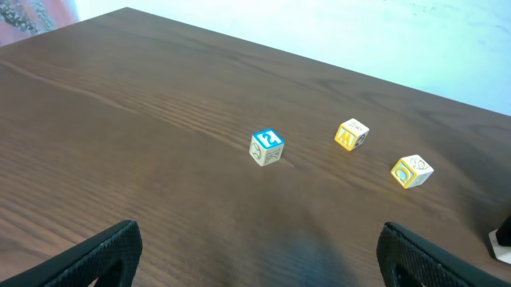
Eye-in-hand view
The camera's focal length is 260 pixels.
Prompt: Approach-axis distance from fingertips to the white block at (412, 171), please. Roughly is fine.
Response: 0.20m.

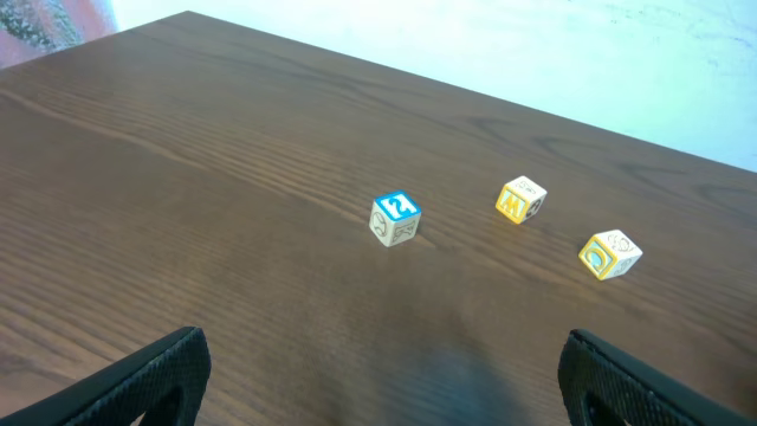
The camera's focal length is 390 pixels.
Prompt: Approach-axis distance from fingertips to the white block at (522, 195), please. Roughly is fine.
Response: 0.25m.

